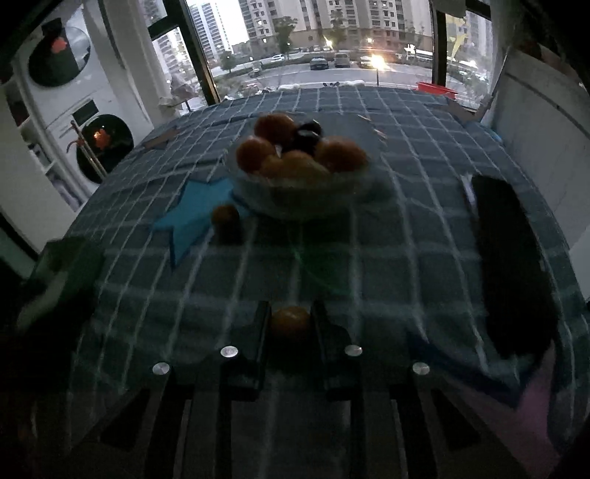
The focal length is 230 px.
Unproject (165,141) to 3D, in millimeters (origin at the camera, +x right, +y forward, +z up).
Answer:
(-259, 380, 228)

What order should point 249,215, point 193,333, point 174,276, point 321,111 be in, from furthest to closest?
point 321,111, point 249,215, point 174,276, point 193,333

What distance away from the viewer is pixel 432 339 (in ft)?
0.333

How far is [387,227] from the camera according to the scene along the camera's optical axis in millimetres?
152

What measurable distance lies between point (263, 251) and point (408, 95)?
0.430 metres

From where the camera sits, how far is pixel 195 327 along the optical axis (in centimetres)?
13.6

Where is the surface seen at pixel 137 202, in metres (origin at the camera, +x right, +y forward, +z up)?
(-0.205, 0.251, 0.066)

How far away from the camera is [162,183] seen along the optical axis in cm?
26.3

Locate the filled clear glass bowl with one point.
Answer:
[258,192]

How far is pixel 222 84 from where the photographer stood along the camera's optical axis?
1499 millimetres

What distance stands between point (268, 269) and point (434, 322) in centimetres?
11.2

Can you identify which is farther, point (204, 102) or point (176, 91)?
point (204, 102)

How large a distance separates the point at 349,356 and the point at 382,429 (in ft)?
0.106

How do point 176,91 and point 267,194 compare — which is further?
point 176,91

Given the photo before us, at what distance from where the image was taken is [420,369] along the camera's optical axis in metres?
0.061

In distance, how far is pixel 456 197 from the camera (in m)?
0.160

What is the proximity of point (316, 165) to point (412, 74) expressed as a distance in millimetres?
2414

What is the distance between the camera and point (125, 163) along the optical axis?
1.263 feet
